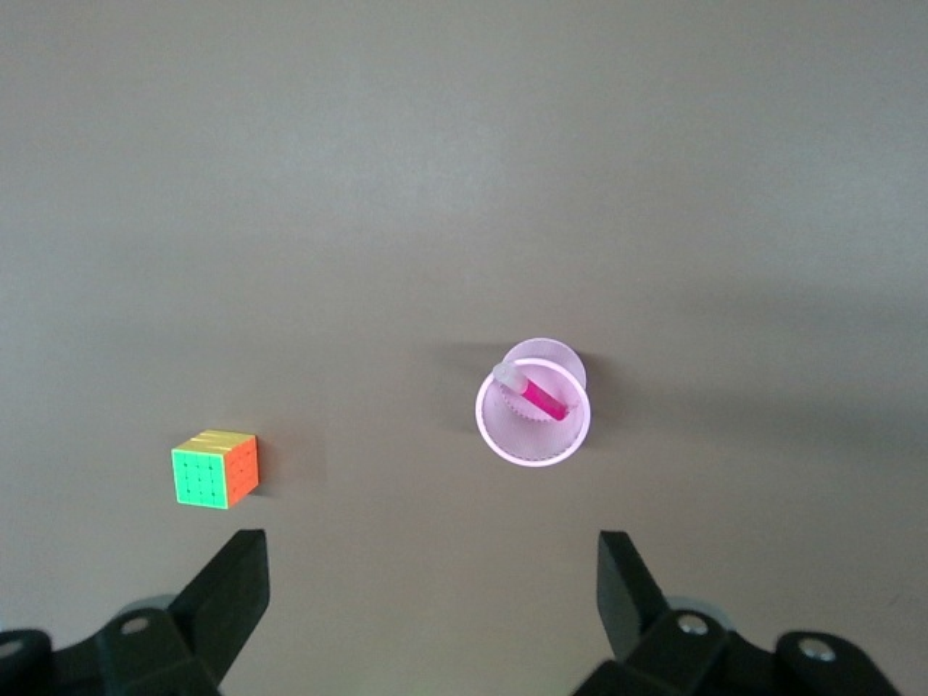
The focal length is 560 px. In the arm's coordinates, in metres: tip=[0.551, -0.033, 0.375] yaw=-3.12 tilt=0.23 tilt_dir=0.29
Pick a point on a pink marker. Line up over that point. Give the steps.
Pink marker: at (508, 373)
Going straight down, the gripper lands at: (546, 360)
Gap right in the image ~ -0.020 m
Gap up in the image ~ 0.008 m (measured parallel to the ground, though from here the point appears below the landing spot)
Image right, in the arm's axes = (cos(yaw), sin(yaw)) = (cos(-3.12), sin(-3.12)) = (-1.000, -0.022)
Image up, in the arm's axes = (-sin(yaw), cos(yaw)) = (0.022, -1.000)
Move = gap right * image right + gap up * image up = -0.020 * (-1.000, -0.022) + 0.008 * (0.022, -1.000) = (0.020, -0.008) m
New position = tip + move = (0.551, -0.033) + (0.020, -0.008) = (0.571, -0.041) m
Distance to move = sqrt(0.020**2 + (-0.008)**2) = 0.022 m
Lined up before the move (within 0.02 m)? 0.022 >= 0.02, so no
